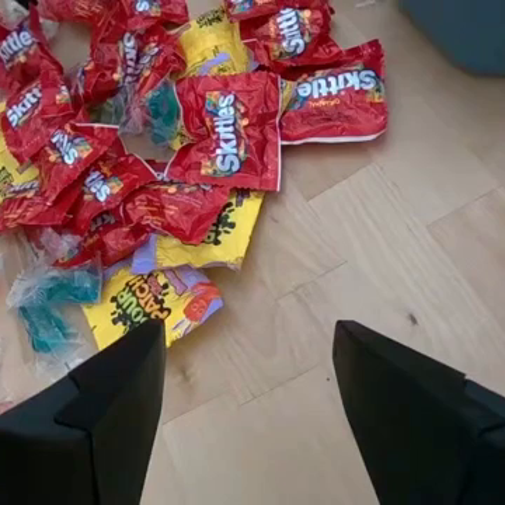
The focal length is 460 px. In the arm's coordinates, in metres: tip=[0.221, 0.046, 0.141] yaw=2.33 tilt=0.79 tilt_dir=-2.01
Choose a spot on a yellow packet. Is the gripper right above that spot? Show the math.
Yellow packet: at (169, 295)
Where the gripper would land: (328, 386)
Error right in the picture ≈ -0.086 m
Error up in the picture ≈ 0.053 m
Picture right, in the arm's axes = (cos(yaw), sin(yaw)) = (cos(2.33), sin(2.33)) = (-0.688, 0.725)
Picture up, in the arm's axes = (-sin(yaw), cos(yaw)) = (-0.725, -0.688)
Move = error right * picture right + error up * picture up = -0.086 * (-0.688, 0.725) + 0.053 * (-0.725, -0.688) = (0.021, -0.099) m
New position = tip + move = (0.221, 0.046) + (0.021, -0.099) = (0.242, -0.053) m
Distance to move = sqrt(0.021^2 + (-0.099)^2) = 0.101 m
Lined up (within 0.02 m)? 0.101 >= 0.02, so no
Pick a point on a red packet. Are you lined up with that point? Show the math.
Red packet: at (227, 103)
Where the gripper would land: (328, 386)
Error right in the picture ≈ -0.046 m
Error up in the picture ≈ 0.177 m
Picture right, in the arm's axes = (cos(yaw), sin(yaw)) = (cos(2.33), sin(2.33)) = (-0.688, 0.725)
Picture up, in the arm's axes = (-sin(yaw), cos(yaw)) = (-0.725, -0.688)
Move = error right * picture right + error up * picture up = -0.046 * (-0.688, 0.725) + 0.177 * (-0.725, -0.688) = (-0.097, -0.155) m
New position = tip + move = (0.221, 0.046) + (-0.097, -0.155) = (0.124, -0.109) m
Distance to move = sqrt((-0.097)^2 + (-0.155)^2) = 0.183 m
Lined up (within 0.02 m)? 0.183 >= 0.02, so no
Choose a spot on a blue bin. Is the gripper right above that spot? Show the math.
Blue bin: at (498, 35)
Where the gripper would land: (328, 386)
Error right in the picture ≈ 0.107 m
Error up in the picture ≈ 0.170 m
Picture right, in the arm's axes = (cos(yaw), sin(yaw)) = (cos(2.33), sin(2.33)) = (-0.688, 0.725)
Picture up, in the arm's axes = (-sin(yaw), cos(yaw)) = (-0.725, -0.688)
Move = error right * picture right + error up * picture up = 0.107 * (-0.688, 0.725) + 0.170 * (-0.725, -0.688) = (-0.197, -0.039) m
New position = tip + move = (0.221, 0.046) + (-0.197, -0.039) = (0.024, 0.007) m
Distance to move = sqrt((-0.197)^2 + (-0.039)^2) = 0.201 m
Lined up (within 0.02 m)? 0.201 >= 0.02, so no
